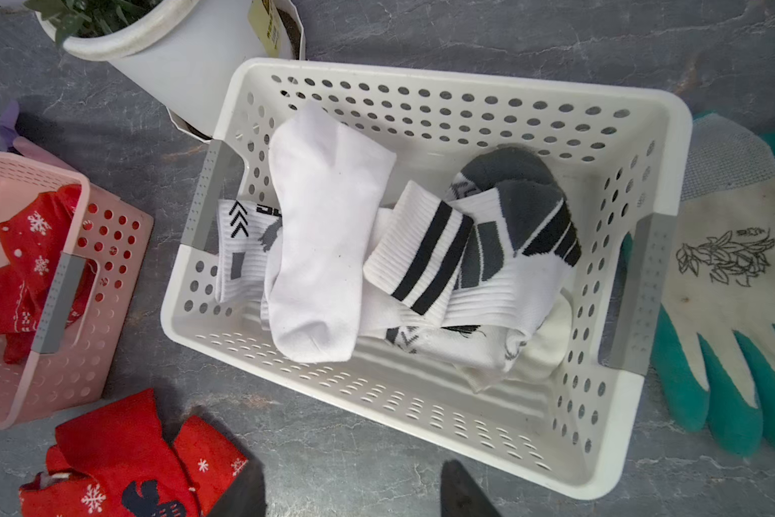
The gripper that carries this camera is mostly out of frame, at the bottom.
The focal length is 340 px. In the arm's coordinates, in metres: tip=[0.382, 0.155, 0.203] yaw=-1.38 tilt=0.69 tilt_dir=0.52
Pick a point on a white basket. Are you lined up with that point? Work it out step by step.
White basket: at (439, 90)
Going straight down, the gripper lands at: (398, 417)
Offset right in the image: about 0.031 m
Offset up in the image: about 0.196 m
Image right, in the arm's axes = (cos(yaw), sin(yaw)) = (cos(-1.38), sin(-1.38)) = (0.190, -0.982)
Image up, in the arm's axes = (-sin(yaw), cos(yaw)) = (0.982, 0.190)
Move = offset right * image right + offset up * image up = 0.031 * (0.190, -0.982) + 0.196 * (0.982, 0.190) = (0.198, 0.007) m
Goal = tip + move = (0.382, 0.155) + (0.198, 0.007) = (0.580, 0.162) m
Length of the move = sqrt(0.198^2 + 0.007^2) = 0.198 m
Lined up (within 0.02 m)? 0.198 >= 0.02, so no
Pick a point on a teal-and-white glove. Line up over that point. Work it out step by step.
Teal-and-white glove: at (742, 290)
Going straight down, the gripper lands at: (398, 417)
Offset right in the image: about 0.206 m
Offset up in the image: about 0.072 m
Image right, in the arm's axes = (cos(yaw), sin(yaw)) = (cos(-1.38), sin(-1.38)) = (0.190, -0.982)
Image up, in the arm's axes = (-sin(yaw), cos(yaw)) = (0.982, 0.190)
Move = offset right * image right + offset up * image up = 0.206 * (0.190, -0.982) + 0.072 * (0.982, 0.190) = (0.110, -0.189) m
Goal = tip + move = (0.382, 0.155) + (0.110, -0.189) = (0.492, -0.034) m
Length of the move = sqrt(0.110^2 + (-0.189)^2) = 0.219 m
Lined up already (within 0.02 m)? 0.219 >= 0.02, so no
